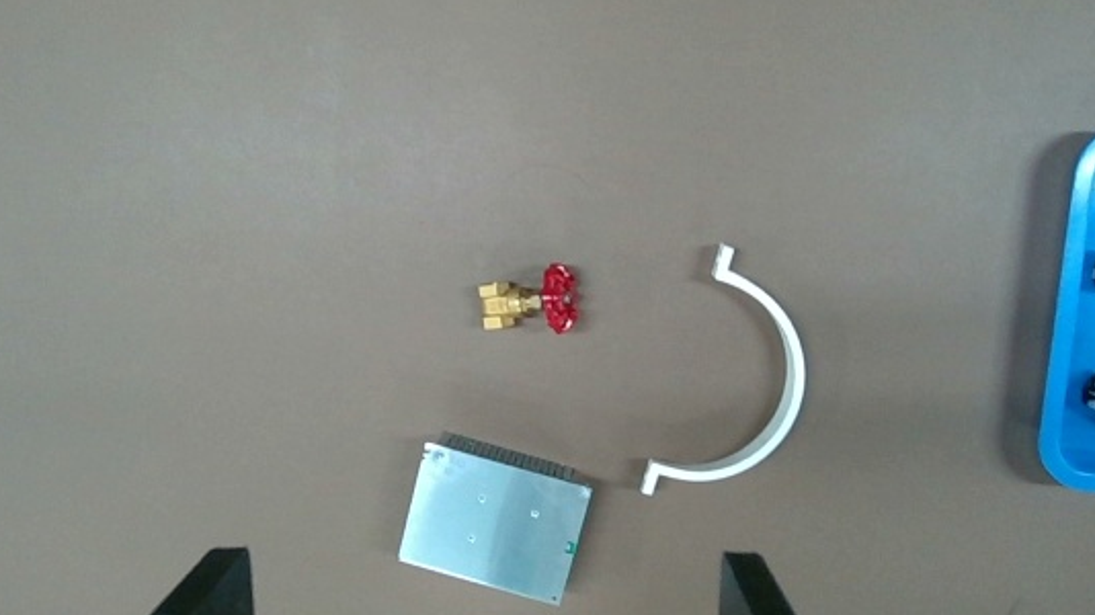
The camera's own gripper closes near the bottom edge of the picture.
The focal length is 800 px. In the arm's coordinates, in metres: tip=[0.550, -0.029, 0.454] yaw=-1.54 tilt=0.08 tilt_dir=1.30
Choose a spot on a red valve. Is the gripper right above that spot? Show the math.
Red valve: pixel (534, 300)
Spot straight below the gripper: (569, 336)
Error right in the picture ≈ -0.024 m
Error up in the picture ≈ 0.031 m
Picture right, in the arm's axes = (cos(yaw), sin(yaw)) = (cos(-1.54), sin(-1.54)) = (0.031, -1.000)
Picture up, in the arm's axes = (-sin(yaw), cos(yaw)) = (1.000, 0.031)
Move = error right × picture right + error up × picture up = -0.024 × (0.031, -1.000) + 0.031 × (1.000, 0.031) = (0.030, 0.025) m
Target = tip + move = (0.550, -0.029) + (0.030, 0.025) = (0.580, -0.004) m
Length of the move = √(0.030² + 0.025²) = 0.039 m
Lined up (within 0.02 m)? 0.039 ≥ 0.02, so no
